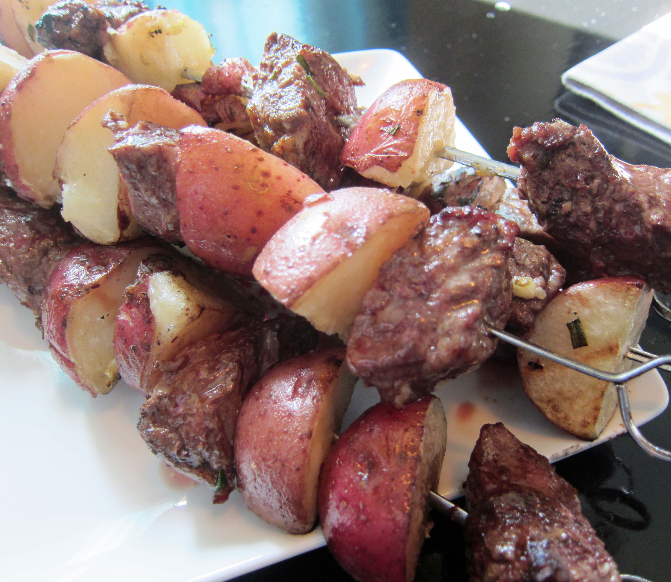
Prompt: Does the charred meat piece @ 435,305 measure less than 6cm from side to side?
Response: yes

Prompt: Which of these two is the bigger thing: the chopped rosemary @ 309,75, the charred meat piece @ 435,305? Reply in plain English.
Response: Going by longest dimension, the larger of the chopped rosemary @ 309,75 and the charred meat piece @ 435,305 is the charred meat piece.

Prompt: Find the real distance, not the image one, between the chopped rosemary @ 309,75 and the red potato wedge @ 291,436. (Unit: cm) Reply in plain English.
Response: The 3D distance between the chopped rosemary @ 309,75 and the red potato wedge @ 291,436 comes to 10.9cm.

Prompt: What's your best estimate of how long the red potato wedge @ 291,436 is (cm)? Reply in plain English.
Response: At full length, the red potato wedge @ 291,436 measures close to 4.2cm.

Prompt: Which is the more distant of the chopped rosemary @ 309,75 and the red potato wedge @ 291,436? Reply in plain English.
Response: Depth comparison of the chopped rosemary @ 309,75 and the red potato wedge @ 291,436: the farther is the chopped rosemary.

